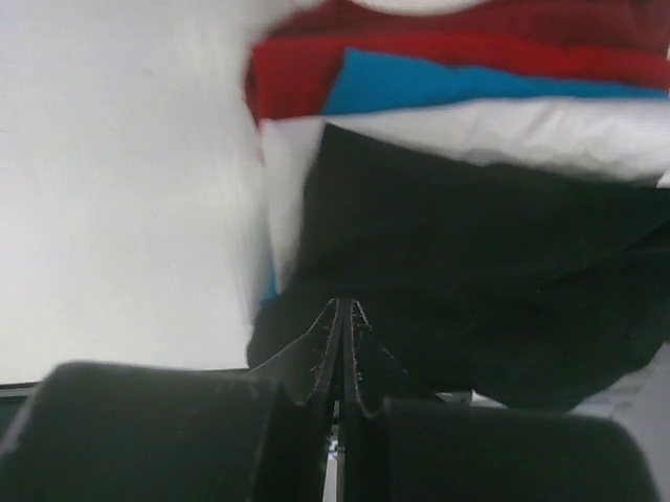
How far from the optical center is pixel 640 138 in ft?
0.856

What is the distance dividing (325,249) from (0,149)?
206mm

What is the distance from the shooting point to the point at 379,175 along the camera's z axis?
10.52 inches

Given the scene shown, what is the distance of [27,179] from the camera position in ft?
0.839

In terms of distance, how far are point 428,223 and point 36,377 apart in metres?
0.346

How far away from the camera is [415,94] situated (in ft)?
0.821

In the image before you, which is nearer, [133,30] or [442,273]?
[133,30]

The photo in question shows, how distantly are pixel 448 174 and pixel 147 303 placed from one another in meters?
0.247

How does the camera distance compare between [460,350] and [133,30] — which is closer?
[133,30]

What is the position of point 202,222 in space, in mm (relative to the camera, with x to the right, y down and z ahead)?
(-95, -25, 291)

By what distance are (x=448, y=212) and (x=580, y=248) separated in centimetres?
9.2

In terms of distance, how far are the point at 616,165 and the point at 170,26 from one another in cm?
29.2

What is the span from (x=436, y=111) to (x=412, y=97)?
1.7 cm

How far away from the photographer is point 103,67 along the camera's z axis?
0.230m

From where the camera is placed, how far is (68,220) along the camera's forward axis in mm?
274

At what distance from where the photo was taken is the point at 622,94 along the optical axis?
25.7 cm

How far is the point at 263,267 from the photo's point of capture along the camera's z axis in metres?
0.319

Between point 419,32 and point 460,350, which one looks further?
point 460,350

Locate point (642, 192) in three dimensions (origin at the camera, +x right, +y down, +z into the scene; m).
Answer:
(0.208, -0.043, 0.274)

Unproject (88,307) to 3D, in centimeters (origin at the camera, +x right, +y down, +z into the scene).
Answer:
(-19.2, 4.0, 31.3)

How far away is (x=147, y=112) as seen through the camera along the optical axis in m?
0.246
